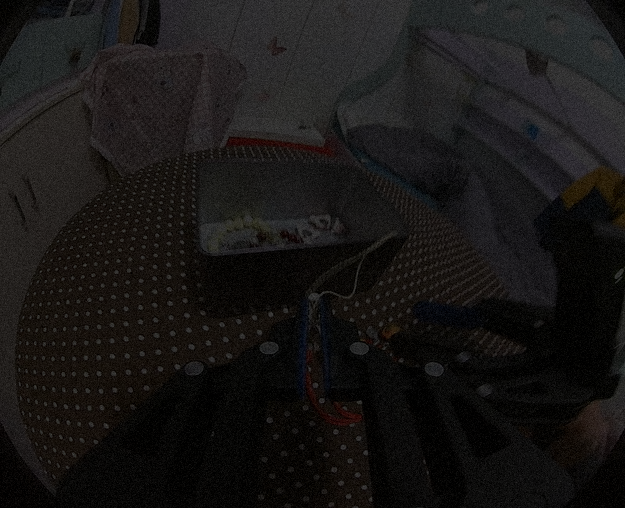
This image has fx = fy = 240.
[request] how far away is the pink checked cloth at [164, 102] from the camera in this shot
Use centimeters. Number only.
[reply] 60.3
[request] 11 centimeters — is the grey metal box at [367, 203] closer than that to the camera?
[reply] No
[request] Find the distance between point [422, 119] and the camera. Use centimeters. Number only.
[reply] 161.6
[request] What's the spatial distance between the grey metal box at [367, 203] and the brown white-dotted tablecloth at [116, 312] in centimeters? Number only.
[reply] 22.0
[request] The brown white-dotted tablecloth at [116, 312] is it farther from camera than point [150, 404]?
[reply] Yes
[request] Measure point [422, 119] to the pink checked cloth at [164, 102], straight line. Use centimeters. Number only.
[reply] 177.6
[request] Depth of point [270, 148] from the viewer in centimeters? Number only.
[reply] 35.0
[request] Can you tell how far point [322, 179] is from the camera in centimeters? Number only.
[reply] 21.4
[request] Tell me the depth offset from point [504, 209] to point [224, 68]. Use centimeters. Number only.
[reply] -15.6
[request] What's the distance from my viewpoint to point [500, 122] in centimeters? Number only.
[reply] 126.8
